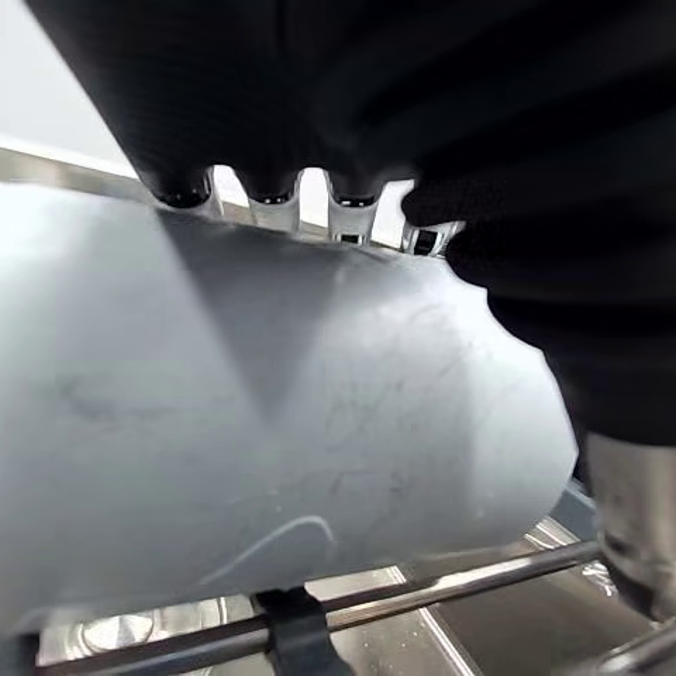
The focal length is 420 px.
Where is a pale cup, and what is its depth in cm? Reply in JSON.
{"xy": [228, 424], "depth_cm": 7.6}
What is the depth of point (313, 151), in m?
0.07
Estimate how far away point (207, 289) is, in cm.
7.9
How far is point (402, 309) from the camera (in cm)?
9.5
